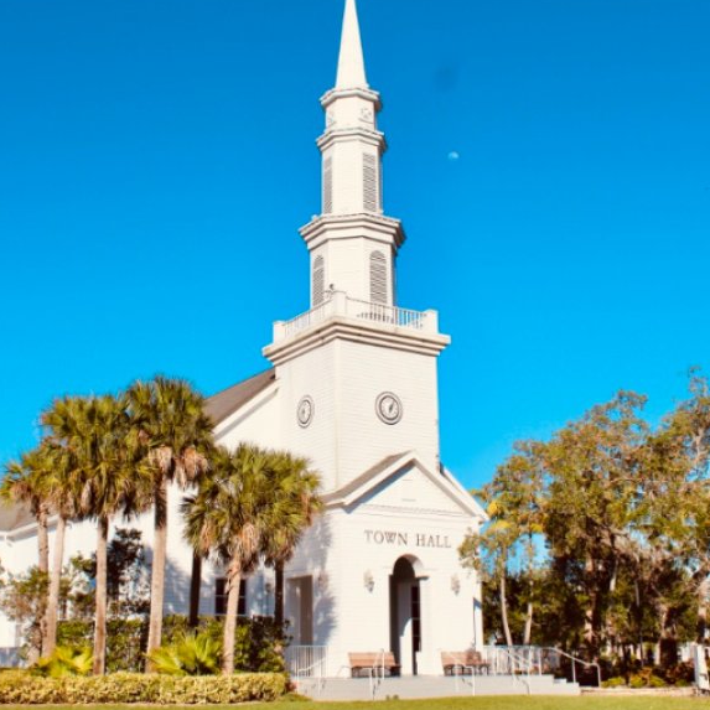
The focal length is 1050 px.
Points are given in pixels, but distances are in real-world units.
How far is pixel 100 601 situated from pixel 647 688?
16.2 m

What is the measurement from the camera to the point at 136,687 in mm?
24823

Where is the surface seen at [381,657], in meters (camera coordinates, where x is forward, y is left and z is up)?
(32.02, -0.78, -9.14)

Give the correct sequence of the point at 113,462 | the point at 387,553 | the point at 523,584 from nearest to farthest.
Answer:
the point at 113,462 < the point at 387,553 < the point at 523,584

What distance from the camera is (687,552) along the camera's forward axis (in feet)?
102

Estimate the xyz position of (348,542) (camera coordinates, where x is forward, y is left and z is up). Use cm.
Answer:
(3308, 20, -585)

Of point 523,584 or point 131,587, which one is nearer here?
point 131,587

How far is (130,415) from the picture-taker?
1149 inches

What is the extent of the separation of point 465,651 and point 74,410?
1501 centimetres

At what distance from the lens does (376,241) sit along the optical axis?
38.2 metres

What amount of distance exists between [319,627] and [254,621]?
9.96 ft

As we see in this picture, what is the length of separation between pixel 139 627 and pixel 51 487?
224 inches

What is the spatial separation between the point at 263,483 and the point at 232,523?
4.41 ft

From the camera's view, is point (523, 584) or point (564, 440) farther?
point (523, 584)

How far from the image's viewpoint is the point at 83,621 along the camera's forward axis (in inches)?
1233

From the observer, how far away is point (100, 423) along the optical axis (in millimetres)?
28713

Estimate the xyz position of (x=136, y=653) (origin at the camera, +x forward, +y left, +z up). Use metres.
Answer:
(30.47, 6.30, -8.63)

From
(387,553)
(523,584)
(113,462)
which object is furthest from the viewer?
(523,584)

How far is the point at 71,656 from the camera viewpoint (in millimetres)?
26408

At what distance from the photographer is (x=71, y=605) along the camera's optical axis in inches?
1345

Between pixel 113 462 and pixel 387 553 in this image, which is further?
pixel 387 553

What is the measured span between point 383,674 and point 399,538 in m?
4.80

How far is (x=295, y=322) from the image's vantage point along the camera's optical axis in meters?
38.6
